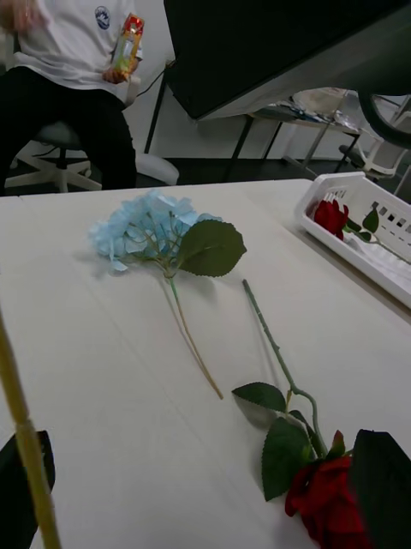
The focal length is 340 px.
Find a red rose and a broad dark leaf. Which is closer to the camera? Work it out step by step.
Red rose: at (330, 216), depth ≈ 68.9 cm
Broad dark leaf: at (265, 395), depth ≈ 34.3 cm
Compare the depths: 34.3 < 68.9
Closer: broad dark leaf
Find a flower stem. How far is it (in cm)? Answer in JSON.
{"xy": [246, 285], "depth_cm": 51.0}
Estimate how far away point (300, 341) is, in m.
0.457
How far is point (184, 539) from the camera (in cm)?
24.3
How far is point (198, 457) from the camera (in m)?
0.292
